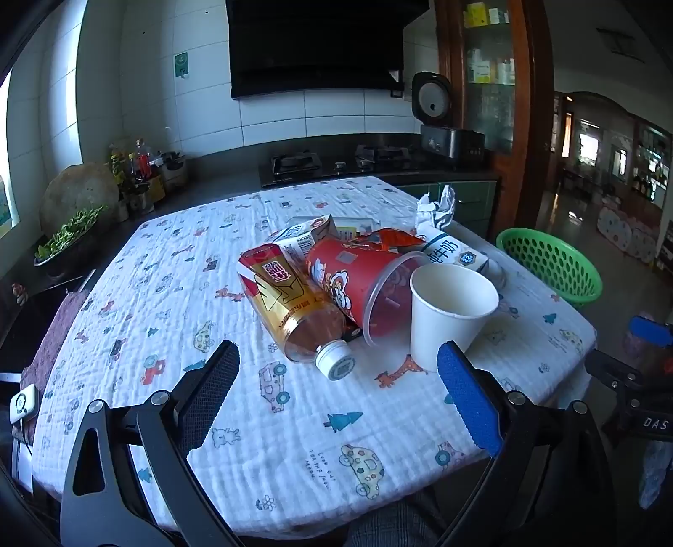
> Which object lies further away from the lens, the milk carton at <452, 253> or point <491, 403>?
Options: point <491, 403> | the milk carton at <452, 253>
the milk carton at <452, 253>
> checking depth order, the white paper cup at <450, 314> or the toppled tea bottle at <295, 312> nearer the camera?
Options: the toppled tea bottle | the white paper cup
the white paper cup
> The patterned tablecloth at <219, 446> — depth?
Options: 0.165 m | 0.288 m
0.165 m
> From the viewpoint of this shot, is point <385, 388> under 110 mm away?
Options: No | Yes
No
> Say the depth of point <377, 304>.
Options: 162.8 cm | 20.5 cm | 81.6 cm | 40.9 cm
20.5 cm
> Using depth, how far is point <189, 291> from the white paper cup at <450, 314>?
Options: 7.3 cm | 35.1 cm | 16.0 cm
35.1 cm
